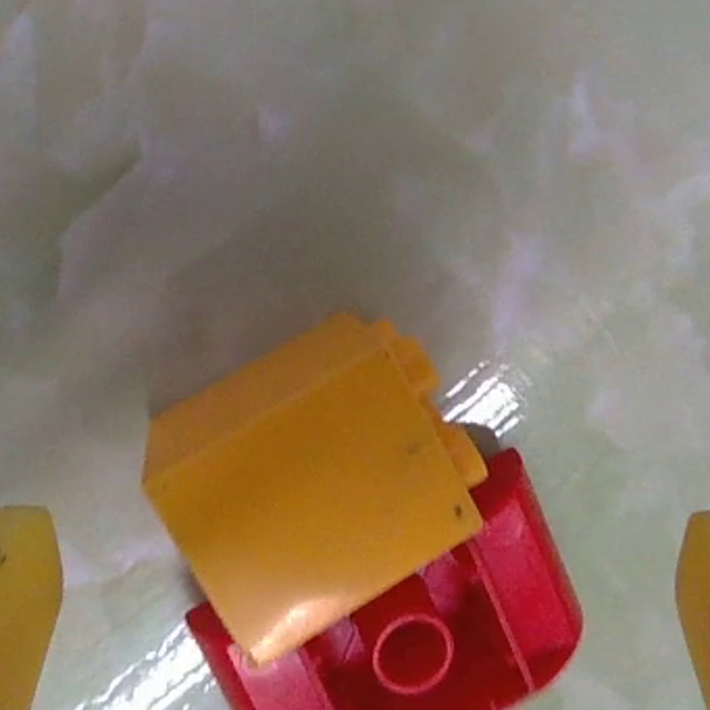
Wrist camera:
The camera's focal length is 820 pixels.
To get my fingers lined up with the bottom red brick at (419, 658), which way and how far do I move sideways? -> right by 8 mm
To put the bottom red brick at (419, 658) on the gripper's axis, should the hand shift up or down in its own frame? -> down
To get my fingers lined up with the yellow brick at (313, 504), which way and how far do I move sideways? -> left by 7 mm
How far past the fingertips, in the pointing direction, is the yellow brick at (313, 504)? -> 11 mm
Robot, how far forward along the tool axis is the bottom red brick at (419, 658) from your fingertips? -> 12 mm
